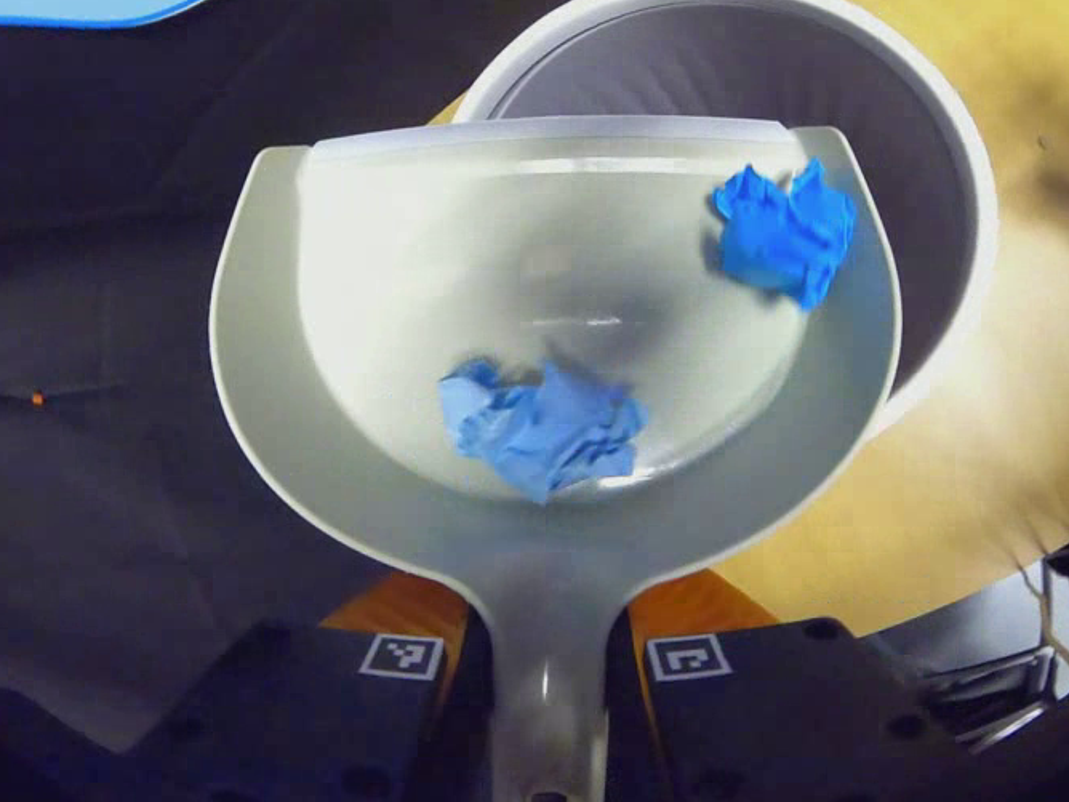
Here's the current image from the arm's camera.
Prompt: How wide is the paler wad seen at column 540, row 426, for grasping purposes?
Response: about 5.4 cm

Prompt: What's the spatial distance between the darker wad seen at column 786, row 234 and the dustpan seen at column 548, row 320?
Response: about 7.5 cm

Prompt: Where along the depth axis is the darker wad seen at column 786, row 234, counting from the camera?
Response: about 12.9 cm

